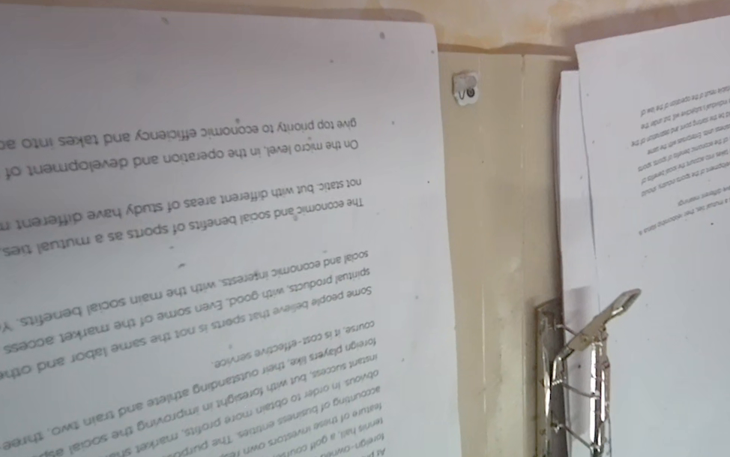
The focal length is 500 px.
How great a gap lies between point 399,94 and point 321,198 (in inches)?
1.76

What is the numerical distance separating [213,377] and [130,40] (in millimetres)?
97

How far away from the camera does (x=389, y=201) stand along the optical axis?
0.19 metres

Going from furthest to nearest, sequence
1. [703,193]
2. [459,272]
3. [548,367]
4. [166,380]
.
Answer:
[703,193] → [548,367] → [459,272] → [166,380]

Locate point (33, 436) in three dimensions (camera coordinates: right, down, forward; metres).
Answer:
(-0.089, 0.054, 0.166)

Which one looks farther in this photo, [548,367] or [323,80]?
[548,367]

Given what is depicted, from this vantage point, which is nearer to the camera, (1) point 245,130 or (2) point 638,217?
(1) point 245,130

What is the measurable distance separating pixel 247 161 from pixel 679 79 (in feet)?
0.71

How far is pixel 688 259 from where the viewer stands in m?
0.26

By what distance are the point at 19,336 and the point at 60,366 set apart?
0.49 inches

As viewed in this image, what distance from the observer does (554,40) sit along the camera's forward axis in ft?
0.68

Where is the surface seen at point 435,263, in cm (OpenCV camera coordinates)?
(2.9, 1.3, 20.1)

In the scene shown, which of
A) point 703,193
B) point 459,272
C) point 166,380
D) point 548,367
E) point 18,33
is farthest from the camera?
point 703,193

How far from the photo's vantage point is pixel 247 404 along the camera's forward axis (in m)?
0.18

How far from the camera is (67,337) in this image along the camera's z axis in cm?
16.5

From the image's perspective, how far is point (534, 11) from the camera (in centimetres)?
20.2

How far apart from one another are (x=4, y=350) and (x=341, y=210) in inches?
3.79

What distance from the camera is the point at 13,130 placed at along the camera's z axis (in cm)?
15.2

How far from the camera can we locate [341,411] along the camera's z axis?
0.20 m

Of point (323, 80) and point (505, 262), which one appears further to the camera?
point (505, 262)

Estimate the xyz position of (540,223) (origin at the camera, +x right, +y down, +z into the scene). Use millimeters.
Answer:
(80, -2, 218)

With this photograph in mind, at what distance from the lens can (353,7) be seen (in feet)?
0.58

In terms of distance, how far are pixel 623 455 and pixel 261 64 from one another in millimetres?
263
